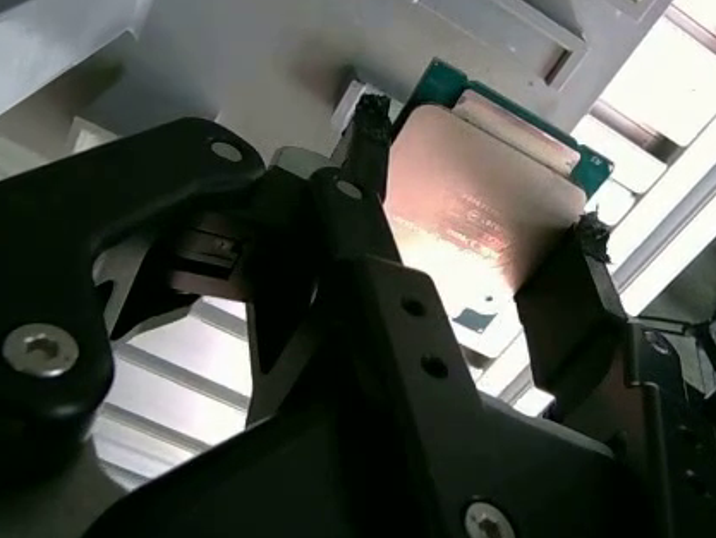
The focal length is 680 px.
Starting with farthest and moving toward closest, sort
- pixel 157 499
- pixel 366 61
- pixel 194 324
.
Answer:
pixel 194 324, pixel 366 61, pixel 157 499

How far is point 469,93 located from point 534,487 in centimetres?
8.0

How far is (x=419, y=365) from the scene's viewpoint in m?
0.077

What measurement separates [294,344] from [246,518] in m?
0.038

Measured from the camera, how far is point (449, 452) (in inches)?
2.66

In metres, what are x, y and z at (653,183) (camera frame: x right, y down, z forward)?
(0.111, -0.032, 0.247)

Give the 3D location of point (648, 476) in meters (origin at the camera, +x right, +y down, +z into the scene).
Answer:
(0.035, 0.025, 0.080)

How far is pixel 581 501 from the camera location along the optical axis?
0.078 meters

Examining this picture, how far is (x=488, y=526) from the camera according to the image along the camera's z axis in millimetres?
64

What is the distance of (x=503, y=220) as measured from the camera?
143 millimetres

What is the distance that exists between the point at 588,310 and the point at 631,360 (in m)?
0.023

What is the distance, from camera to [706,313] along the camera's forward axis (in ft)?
4.325

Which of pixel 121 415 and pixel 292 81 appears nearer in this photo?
pixel 292 81

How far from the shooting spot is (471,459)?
68mm

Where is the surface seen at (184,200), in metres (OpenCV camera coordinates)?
(-0.024, -0.009, 0.096)

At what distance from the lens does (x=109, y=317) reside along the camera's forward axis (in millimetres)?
95

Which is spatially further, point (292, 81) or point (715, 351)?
point (715, 351)

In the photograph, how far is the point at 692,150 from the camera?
23.7 centimetres

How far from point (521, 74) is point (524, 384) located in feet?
0.490

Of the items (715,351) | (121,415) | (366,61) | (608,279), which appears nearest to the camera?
(608,279)

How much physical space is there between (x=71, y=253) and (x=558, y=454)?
0.062m

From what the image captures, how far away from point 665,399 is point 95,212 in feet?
0.266

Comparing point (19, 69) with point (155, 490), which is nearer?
point (155, 490)
